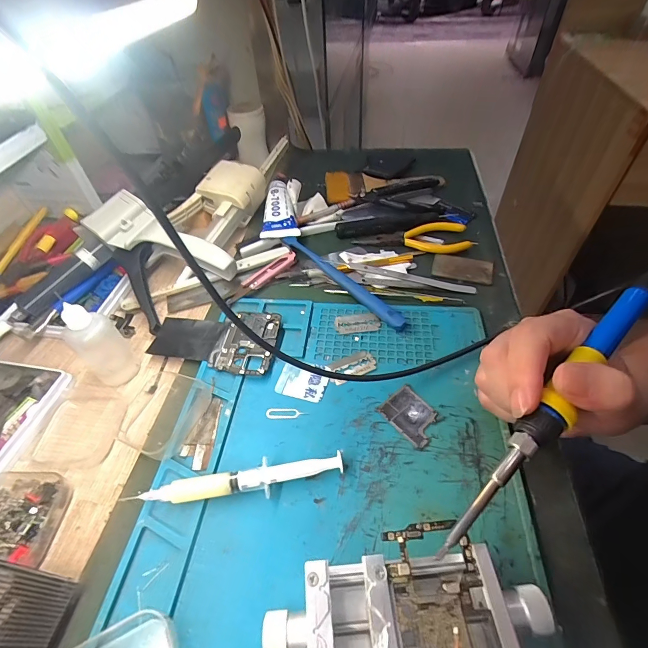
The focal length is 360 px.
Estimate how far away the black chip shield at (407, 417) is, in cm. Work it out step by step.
Edges: (385, 400), (428, 443)
Real span across the view ≈ 4.6 cm
Span in the image = √((428 - 385)² + (443 - 400)²) = 61 px
Distance = focal length × real span / span in the image = 360 × 4.6 / 61 = 27.1 cm
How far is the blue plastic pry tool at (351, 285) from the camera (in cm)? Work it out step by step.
Edges: (282, 238), (405, 327)
Real span across the view ≈ 15.6 cm
Span in the image = √((405 - 282)² + (327 - 238)²) = 152 px
Distance = focal length × real span / span in the image = 360 × 15.6 / 152 = 36.9 cm
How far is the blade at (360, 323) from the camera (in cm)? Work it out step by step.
Edges: (334, 326), (380, 321)
Real span across the view ≈ 4.4 cm
Span in the image = √((380 - 334)² + (326 - 321)²) = 46 px
Distance = focal length × real span / span in the image = 360 × 4.4 / 46 = 34.4 cm
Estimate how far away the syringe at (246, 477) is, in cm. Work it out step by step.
Edges: (144, 501), (342, 453)
Real span across the view ≈ 13.6 cm
Span in the image = √((342 - 144)² + (501 - 453)²) = 204 px
Distance = focal length × real span / span in the image = 360 × 13.6 / 204 = 24.0 cm
